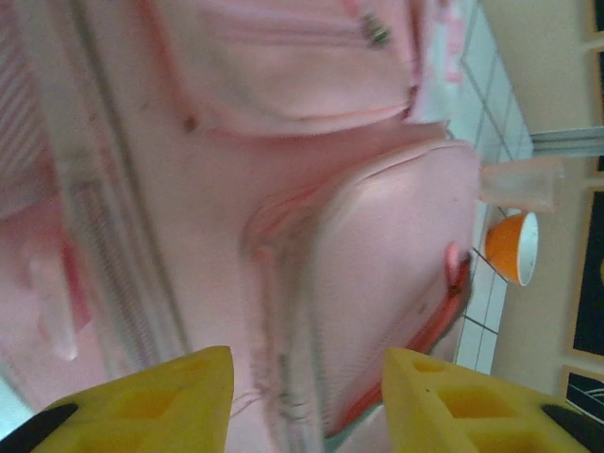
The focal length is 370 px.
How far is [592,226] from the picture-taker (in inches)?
28.01

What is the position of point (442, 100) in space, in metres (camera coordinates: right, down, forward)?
(0.085, -0.077, 0.223)

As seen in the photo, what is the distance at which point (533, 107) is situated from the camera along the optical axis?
2.342 feet

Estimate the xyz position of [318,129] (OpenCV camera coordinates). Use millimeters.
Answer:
(6, -34, 129)

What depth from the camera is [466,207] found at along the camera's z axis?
26.2 centimetres

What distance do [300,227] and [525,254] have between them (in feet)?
2.053

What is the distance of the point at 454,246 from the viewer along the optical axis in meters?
0.246

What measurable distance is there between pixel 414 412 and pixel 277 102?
9.2cm

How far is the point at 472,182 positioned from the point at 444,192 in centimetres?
5.6

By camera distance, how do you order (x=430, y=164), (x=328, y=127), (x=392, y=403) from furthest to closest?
(x=430, y=164) → (x=328, y=127) → (x=392, y=403)

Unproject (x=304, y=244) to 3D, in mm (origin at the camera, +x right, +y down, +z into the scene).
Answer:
(1, 5, 125)

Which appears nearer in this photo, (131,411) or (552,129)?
(131,411)

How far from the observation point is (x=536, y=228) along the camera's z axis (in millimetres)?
613

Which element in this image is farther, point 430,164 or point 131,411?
point 430,164

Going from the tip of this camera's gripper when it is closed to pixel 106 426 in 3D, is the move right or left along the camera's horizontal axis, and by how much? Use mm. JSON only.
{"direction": "left", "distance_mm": 32}

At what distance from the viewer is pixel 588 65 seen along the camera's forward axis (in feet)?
1.957

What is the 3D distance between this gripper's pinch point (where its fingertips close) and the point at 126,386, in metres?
0.042

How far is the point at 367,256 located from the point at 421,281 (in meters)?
0.065

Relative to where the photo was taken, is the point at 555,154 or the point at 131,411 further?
the point at 555,154

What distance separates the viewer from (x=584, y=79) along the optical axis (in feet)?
2.050

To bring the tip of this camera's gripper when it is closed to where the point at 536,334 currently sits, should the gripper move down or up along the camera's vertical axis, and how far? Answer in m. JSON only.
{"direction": "down", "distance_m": 0.168}

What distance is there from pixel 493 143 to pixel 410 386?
611mm

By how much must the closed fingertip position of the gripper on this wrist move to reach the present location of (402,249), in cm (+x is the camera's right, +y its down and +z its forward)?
(4.9, -2.4, 9.2)

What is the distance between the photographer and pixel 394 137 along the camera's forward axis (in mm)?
184

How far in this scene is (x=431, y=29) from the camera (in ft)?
0.678

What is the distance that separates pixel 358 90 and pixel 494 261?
53.9 centimetres

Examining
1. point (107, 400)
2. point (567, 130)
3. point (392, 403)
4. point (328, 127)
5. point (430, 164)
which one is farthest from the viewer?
point (567, 130)
